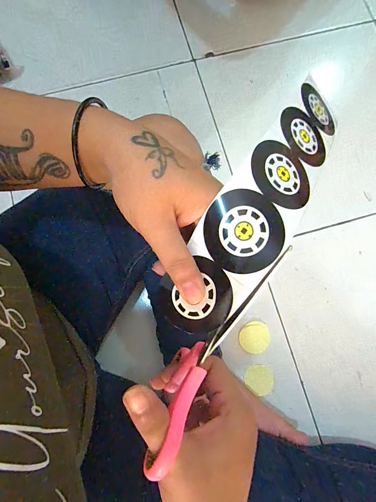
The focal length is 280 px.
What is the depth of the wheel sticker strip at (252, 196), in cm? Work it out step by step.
Opposite edges: (331, 113), (176, 327)
Real size: about 17.8 cm
Size in the image = sqrt((331 - 176)^2 + (327 - 113)^2) = 264 px
Distance = focal length * real size / size in the image = 280 * 17.8 / 264 = 18.9 cm
